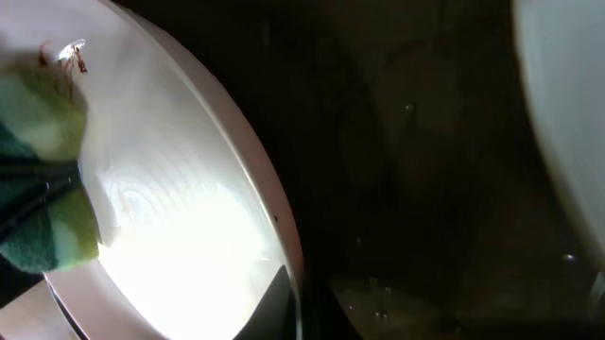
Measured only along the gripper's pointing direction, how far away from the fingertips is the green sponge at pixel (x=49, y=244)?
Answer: 0.047 meters
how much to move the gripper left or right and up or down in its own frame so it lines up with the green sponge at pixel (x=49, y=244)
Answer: 0.122 meters to the left / 0.024 meters down
